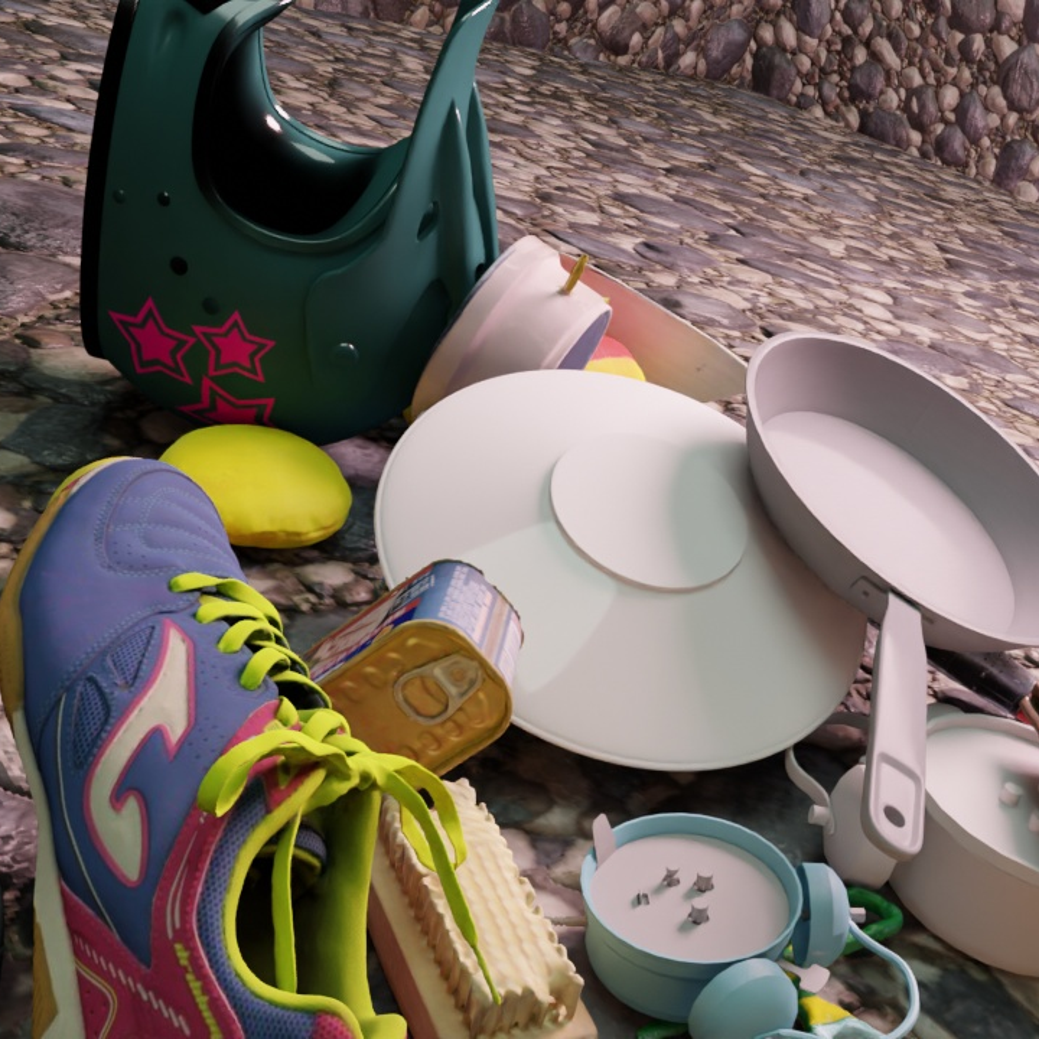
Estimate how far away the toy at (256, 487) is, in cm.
65.9
